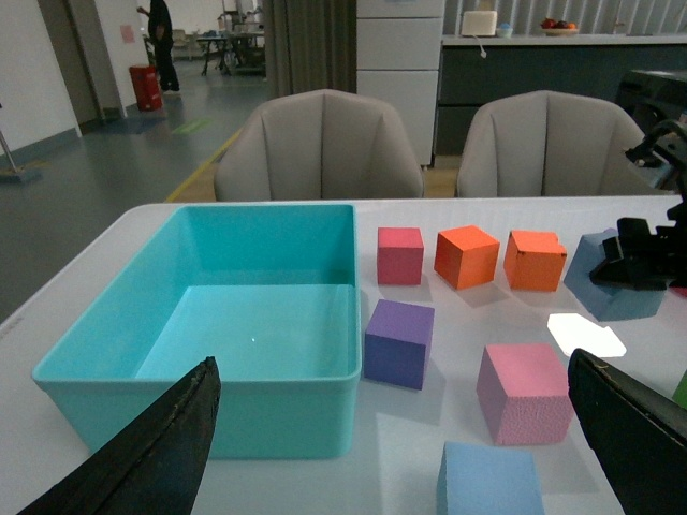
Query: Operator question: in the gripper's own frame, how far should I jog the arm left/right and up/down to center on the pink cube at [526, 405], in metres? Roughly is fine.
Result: right: 0.14 m / down: 0.19 m
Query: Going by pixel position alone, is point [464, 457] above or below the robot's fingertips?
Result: below
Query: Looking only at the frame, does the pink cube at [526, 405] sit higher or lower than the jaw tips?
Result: lower
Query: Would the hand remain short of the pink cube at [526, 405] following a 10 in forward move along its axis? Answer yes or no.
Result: no
